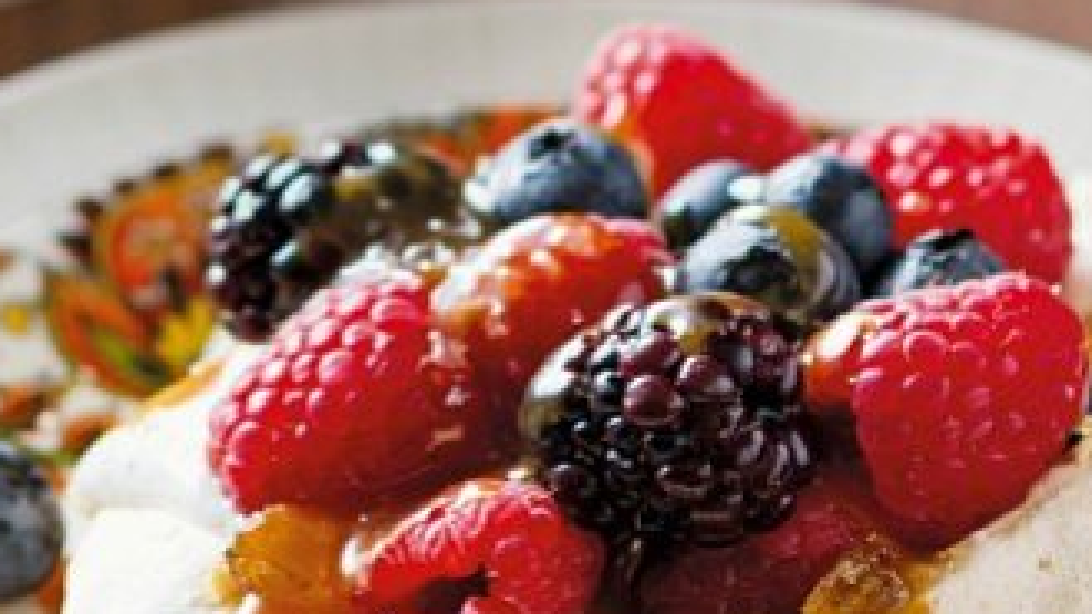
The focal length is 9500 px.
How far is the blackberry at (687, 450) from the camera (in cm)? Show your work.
Edge pixels: (526, 433), (813, 433)
Physical size ≈ 2.3 cm
Apparent size = 813 - 526 = 287 px
Distance = focal length * physical size / apparent size = 9500 * 2.3 / 287 = 76.1 cm
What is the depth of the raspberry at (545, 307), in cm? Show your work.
Edge pixels: (466, 373), (645, 221)
Physical size ≈ 1.9 cm
Apparent size = sqrt((645 - 466)^2 + (373 - 221)^2) = 235 px
Distance = focal length * physical size / apparent size = 9500 * 1.9 / 235 = 76.8 cm
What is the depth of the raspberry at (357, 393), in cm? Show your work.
Edge pixels: (212, 416), (472, 415)
Physical size ≈ 2.1 cm
Apparent size = sqrt((472 - 212)^2 + (416 - 415)^2) = 260 px
Distance = focal length * physical size / apparent size = 9500 * 2.1 / 260 = 76.7 cm
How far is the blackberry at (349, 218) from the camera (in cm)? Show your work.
Edge pixels: (205, 280), (443, 140)
Physical size ≈ 2.3 cm
Apparent size = sqrt((443 - 205)^2 + (280 - 140)^2) = 276 px
Distance = focal length * physical size / apparent size = 9500 * 2.3 / 276 = 79.2 cm
